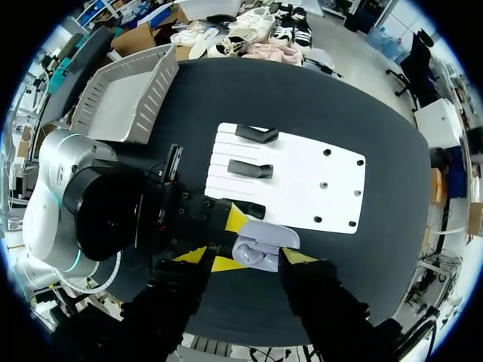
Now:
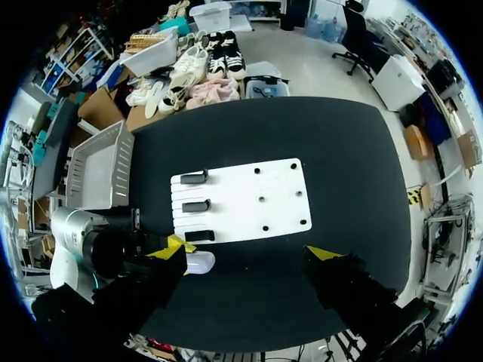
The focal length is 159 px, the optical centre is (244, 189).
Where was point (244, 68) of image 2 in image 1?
[310, 46]
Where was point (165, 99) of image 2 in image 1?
[219, 46]
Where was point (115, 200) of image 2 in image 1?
[133, 133]
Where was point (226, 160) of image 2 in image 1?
[294, 127]
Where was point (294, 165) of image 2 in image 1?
[361, 162]
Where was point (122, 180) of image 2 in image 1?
[150, 111]
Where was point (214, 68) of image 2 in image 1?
[280, 34]
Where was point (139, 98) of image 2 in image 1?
[187, 39]
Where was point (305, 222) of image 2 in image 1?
[354, 224]
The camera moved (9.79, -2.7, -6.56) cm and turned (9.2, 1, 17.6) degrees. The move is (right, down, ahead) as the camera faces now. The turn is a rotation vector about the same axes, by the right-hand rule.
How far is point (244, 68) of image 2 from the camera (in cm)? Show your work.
Same point in image 1: (310, 46)
Lens distortion: too large to triangulate
Depth ≈ 65.2 cm
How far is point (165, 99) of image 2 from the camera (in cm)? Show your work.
Same point in image 1: (219, 46)
Lens distortion: too large to triangulate
Depth ≈ 60.6 cm
